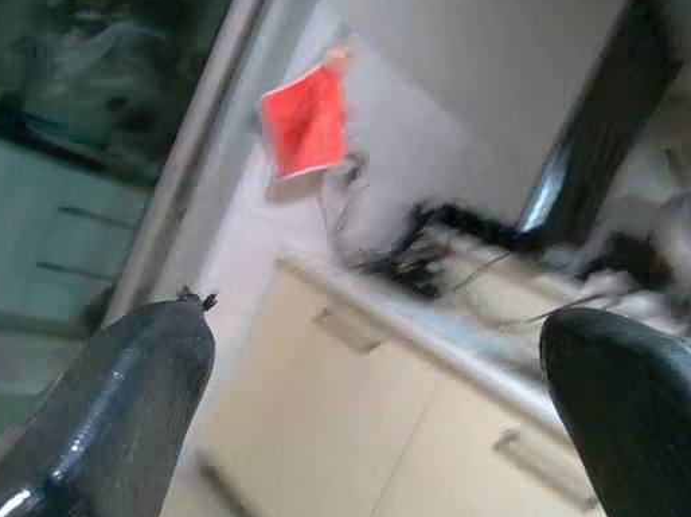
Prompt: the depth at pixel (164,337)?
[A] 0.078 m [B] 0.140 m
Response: A

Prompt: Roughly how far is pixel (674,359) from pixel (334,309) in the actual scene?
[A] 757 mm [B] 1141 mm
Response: B

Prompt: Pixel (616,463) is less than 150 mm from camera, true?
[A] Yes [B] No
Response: A

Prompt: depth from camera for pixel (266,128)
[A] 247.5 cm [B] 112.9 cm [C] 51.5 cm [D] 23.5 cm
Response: B

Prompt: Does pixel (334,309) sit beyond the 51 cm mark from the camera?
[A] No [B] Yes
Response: B

